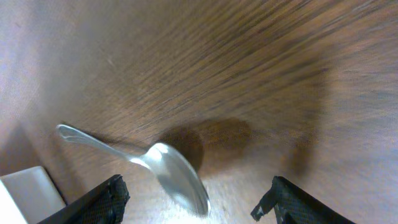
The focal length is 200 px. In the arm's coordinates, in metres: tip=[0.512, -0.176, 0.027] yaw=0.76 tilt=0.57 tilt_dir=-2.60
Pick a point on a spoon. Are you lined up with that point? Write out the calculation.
Spoon: pixel (179, 179)
Going straight down, the gripper lands at: (221, 160)
Gap right in the picture ≈ -0.028 m
Gap up in the picture ≈ -0.022 m
Picture right, in the arm's axes = (cos(yaw), sin(yaw)) = (cos(0.76), sin(0.76)) = (0.725, 0.689)
Picture up, in the arm's axes = (-sin(yaw), cos(yaw)) = (-0.689, 0.725)
Move = gap right · picture right + gap up · picture up = -0.028 · (0.725, 0.689) + (-0.022) · (-0.689, 0.725) = (-0.005, -0.035) m
Target = tip + move = (0.512, -0.176) + (-0.005, -0.035) = (0.507, -0.211) m
Distance to move = √((-0.005)² + (-0.035)²) = 0.035 m
Lined up (within 0.02 m)? 0.035 ≥ 0.02, so no
